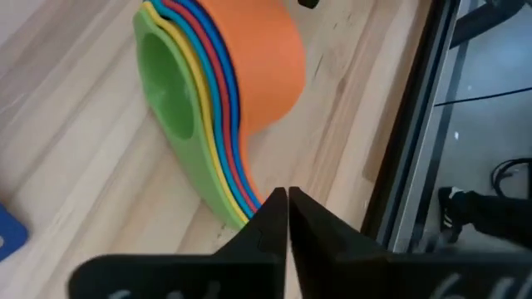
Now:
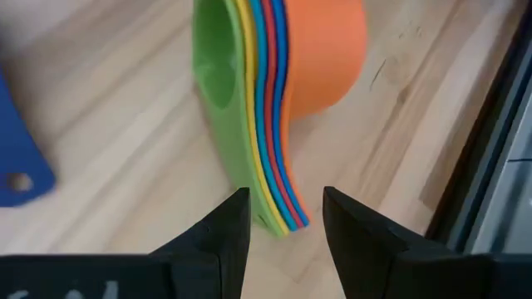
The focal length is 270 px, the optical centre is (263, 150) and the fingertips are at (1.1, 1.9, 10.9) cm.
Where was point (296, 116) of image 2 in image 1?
[252, 131]
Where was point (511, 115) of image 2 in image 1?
[427, 93]
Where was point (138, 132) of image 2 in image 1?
[103, 166]
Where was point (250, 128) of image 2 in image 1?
[213, 156]
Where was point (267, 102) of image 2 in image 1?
[225, 135]
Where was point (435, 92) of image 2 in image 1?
[368, 77]
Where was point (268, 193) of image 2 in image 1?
[233, 201]
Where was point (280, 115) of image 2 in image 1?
[238, 142]
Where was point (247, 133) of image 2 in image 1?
[210, 161]
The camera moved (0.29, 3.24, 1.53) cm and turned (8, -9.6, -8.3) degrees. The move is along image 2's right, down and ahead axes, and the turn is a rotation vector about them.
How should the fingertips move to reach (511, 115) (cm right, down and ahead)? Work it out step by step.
In image 1: (427, 93)
Lens distortion: small
With the camera's turn undone = (427, 93) rotated by (-8, 9.6, 8.3) degrees = (498, 157)
Parallax in y = 157 − 115 = 42 px
Pixels from centre = 157 − 150 = 7 px
Depth = (focal length × move down − pixels from centre × move ahead) / parallax = (270 × 3.24 − 7 × 1.53) / 42 = (874.8 − 10.71) / 42 = 864.09 / 42 = 20.6 cm
Right of the camera ≈ 19.2 cm
Down from the camera ≈ -2.8 cm
Offset = (right, down, depth) − fingertips = (19.2, -2.8, 20.6) − (1.1, 1.9, 10.9) = (18.1, -4.7, 9.7) cm
If I closed now, would that point be between the fingertips? no
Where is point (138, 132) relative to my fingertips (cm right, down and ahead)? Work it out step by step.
In image 1: (103, 166)
Lens distortion: small
With the camera's turn undone = (103, 166) rotated by (-8, 9.6, 8.3) degrees = (154, 183)
Parallax in y = 183 − 132 = 51 px
Pixels from centre = 183 − 150 = 33 px
Depth = (focal length × move down − pixels from centre × move ahead) / parallax = (270 × 3.24 − 33 × 1.53) / 51 = (874.8 − 50.49) / 51 = 824.31 / 51 = 16.2 cm
Right of the camera = (x − centre x) × depth / focal length = (138 − 263) × 16.2 / 270 = -7.5 cm
Down from the camera = (y − centre y) × depth / focal length = (132 − 150) × 16.2 / 270 = -1.1 cm
Offset = (right, down, depth) − fingertips = (-7.5, -1.1, 16.2) − (1.1, 1.9, 10.9) = (-8.6, -3.0, 5.3) cm
If I closed now, would that point be between the fingertips? no
